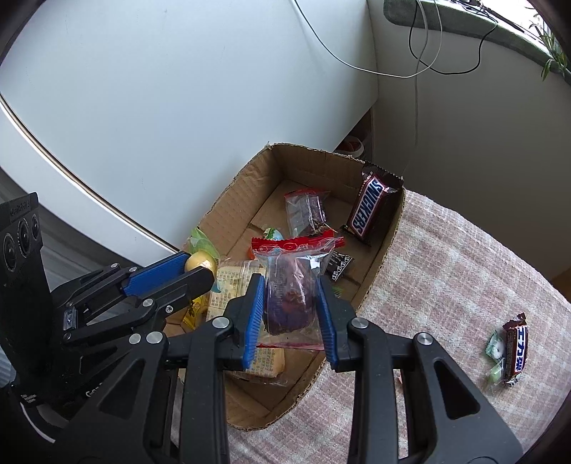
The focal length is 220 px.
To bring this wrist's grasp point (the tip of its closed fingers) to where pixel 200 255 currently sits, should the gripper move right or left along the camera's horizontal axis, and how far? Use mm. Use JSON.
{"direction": "left", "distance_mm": 61}

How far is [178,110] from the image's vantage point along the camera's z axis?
18.9 centimetres

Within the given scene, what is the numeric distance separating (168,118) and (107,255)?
164mm

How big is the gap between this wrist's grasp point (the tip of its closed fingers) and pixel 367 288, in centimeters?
6.1

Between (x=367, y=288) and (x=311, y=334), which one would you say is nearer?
(x=311, y=334)

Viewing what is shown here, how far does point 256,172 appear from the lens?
25.5 centimetres

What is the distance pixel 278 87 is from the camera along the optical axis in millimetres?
270

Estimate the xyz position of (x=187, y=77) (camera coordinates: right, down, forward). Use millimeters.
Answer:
(-104, -155, 174)

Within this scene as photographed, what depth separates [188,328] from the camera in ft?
0.739

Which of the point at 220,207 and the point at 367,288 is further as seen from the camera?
the point at 220,207

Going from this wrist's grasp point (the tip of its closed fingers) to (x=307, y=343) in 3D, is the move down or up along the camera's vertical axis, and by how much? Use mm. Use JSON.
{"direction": "down", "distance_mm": 25}

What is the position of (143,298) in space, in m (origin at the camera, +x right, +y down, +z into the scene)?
(-0.081, 0.042, 0.101)

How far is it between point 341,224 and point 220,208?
134 millimetres

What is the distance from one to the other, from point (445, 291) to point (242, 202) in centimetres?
24.5

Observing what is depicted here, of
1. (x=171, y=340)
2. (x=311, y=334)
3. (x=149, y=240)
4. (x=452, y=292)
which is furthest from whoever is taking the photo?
(x=149, y=240)

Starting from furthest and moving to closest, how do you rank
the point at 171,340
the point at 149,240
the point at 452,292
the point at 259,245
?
the point at 149,240
the point at 452,292
the point at 259,245
the point at 171,340

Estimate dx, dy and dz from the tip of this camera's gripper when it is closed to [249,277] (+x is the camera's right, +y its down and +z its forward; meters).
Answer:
(-0.035, 0.009, 0.061)

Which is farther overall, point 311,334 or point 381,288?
point 381,288

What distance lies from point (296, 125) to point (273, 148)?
0.122 m

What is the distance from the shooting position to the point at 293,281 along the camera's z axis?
0.112 meters

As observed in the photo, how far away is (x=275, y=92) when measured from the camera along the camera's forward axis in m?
0.273

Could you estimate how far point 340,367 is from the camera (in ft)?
0.207

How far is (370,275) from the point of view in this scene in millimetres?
174

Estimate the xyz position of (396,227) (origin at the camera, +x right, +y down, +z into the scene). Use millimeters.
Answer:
(85, 2, 157)

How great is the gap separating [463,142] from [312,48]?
442 millimetres

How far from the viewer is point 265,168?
26.2 centimetres

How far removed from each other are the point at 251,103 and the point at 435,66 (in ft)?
1.427
